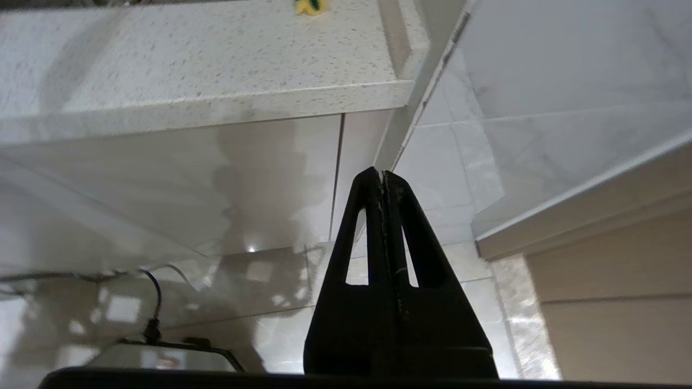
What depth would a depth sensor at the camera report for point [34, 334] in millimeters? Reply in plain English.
Point [34, 334] appears at a camera distance of 883 mm.
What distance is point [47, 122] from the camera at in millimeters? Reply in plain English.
The camera's distance to point [47, 122] comes out to 259 mm.
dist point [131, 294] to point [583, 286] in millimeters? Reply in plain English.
The vector from point [131, 294] to point [583, 286] has a length of 1132 mm.
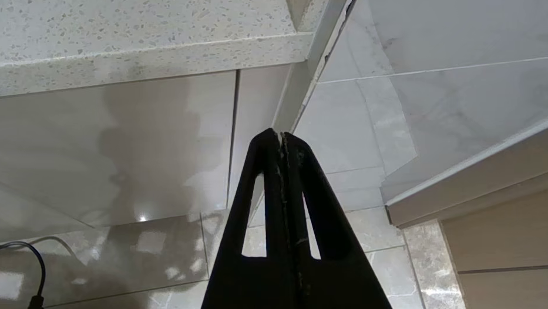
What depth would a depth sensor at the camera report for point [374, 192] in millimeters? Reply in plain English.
Point [374, 192] appears at a camera distance of 849 mm.
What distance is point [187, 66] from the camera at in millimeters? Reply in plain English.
The camera's distance to point [187, 66] comes out to 288 mm.
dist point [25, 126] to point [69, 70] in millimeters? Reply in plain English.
The vector from point [25, 126] to point [69, 70] has a length of 137 mm.
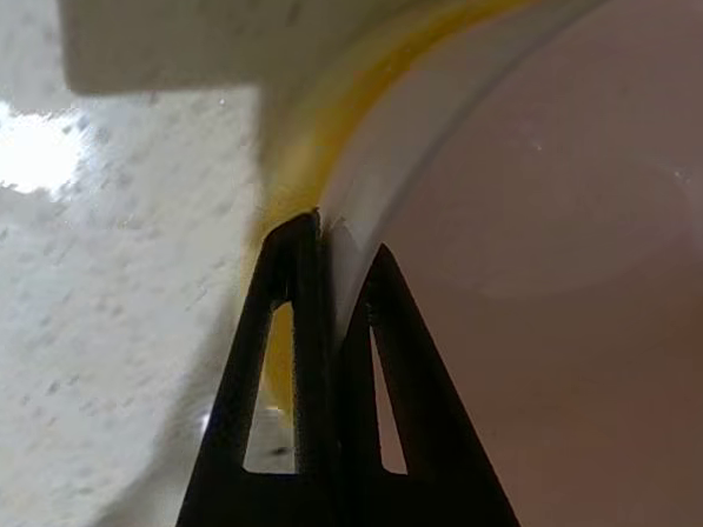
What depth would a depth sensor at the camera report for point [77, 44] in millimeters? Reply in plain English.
Point [77, 44] appears at a camera distance of 167 mm.
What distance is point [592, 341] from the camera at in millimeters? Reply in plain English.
The camera's distance to point [592, 341] comes out to 198 mm.
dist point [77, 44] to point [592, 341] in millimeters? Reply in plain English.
The vector from point [77, 44] to point [592, 341] has a length of 142 mm.
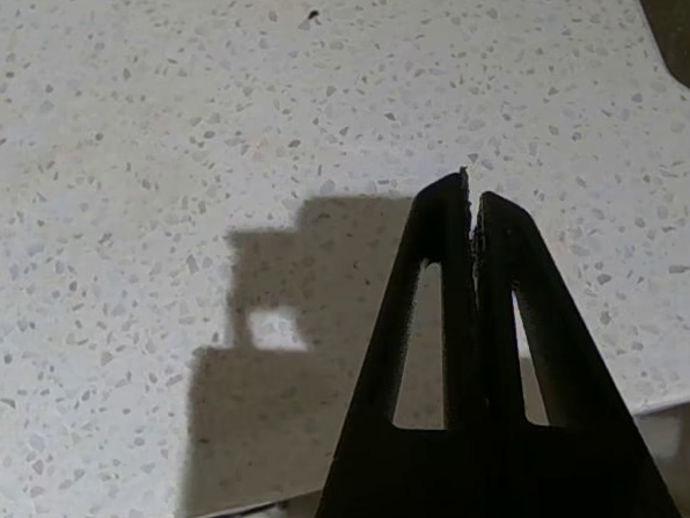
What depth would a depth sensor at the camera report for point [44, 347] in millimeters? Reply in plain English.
Point [44, 347] appears at a camera distance of 251 mm.
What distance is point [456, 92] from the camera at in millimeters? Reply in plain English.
The camera's distance to point [456, 92] comes out to 268 mm.
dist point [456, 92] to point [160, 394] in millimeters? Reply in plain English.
The vector from point [456, 92] to point [160, 394] has a length of 145 mm.
